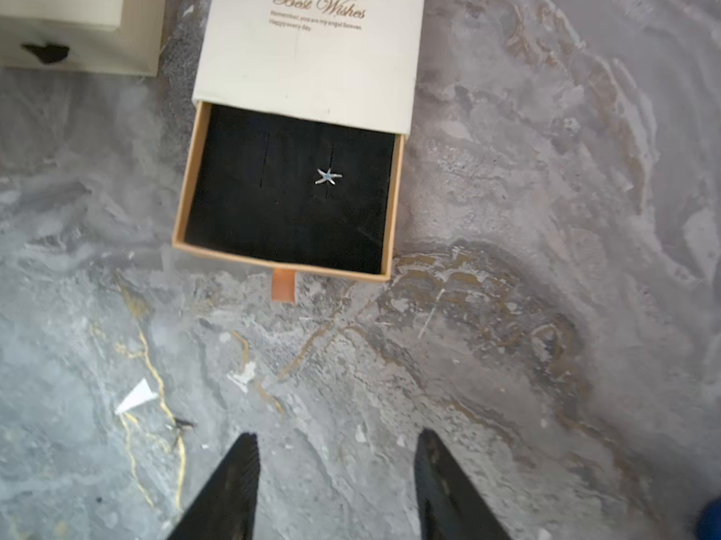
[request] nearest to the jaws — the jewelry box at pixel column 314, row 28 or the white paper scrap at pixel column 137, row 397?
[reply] closer: the white paper scrap
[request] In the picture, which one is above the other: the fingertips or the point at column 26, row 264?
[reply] the point at column 26, row 264
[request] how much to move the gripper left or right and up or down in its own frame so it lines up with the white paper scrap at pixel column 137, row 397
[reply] left: 3.7 inches and down: 1.7 inches
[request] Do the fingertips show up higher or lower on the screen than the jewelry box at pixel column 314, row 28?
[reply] lower
